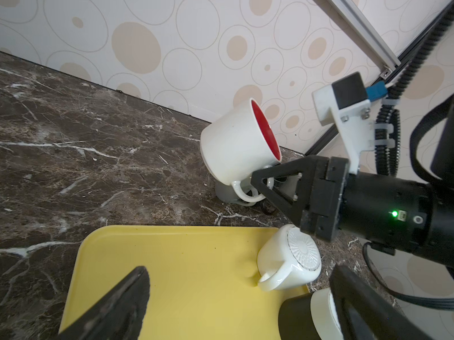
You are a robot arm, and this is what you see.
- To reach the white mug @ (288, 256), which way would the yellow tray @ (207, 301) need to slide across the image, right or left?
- right
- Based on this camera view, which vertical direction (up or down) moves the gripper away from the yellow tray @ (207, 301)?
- up
